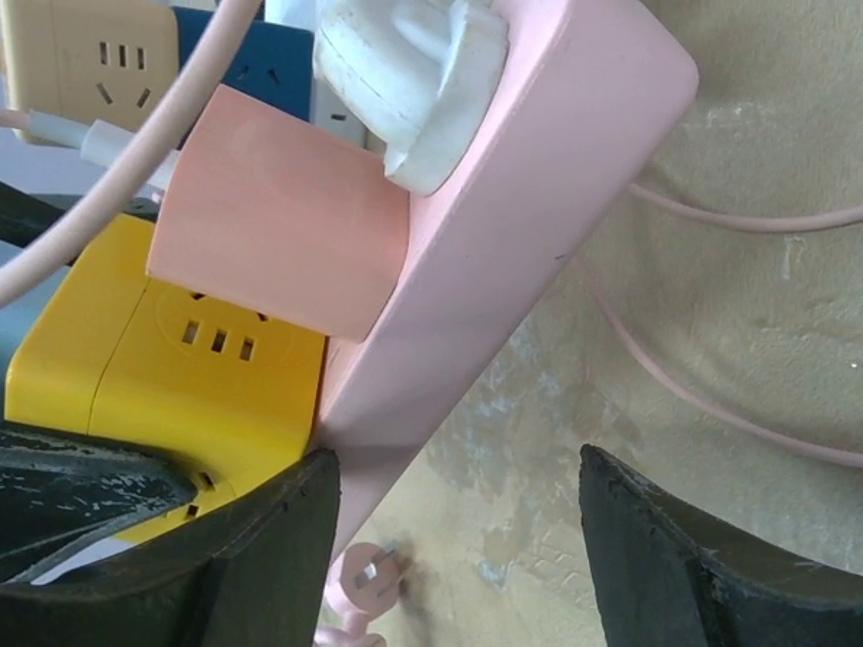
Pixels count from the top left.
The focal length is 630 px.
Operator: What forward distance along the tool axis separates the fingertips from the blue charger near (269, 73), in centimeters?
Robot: 19.9
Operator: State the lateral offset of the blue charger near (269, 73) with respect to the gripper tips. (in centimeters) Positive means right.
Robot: -8.3
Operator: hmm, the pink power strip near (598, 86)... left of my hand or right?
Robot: right
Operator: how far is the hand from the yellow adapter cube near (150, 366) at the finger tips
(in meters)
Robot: 0.070
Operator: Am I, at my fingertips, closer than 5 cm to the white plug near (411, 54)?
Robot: no
